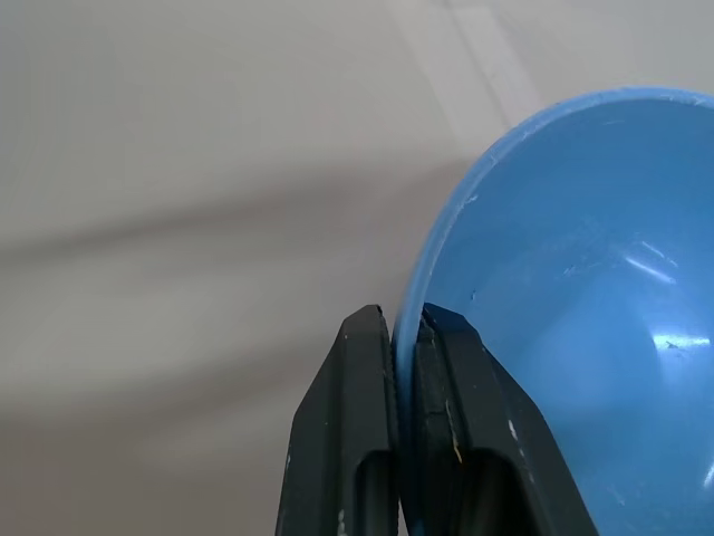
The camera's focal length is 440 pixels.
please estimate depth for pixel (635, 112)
Roughly 9.0cm from the viewpoint.

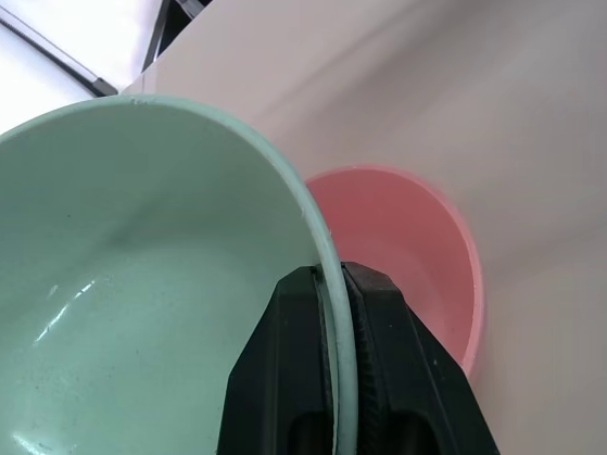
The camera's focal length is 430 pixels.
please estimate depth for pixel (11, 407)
Roughly 13.3cm from the viewpoint.

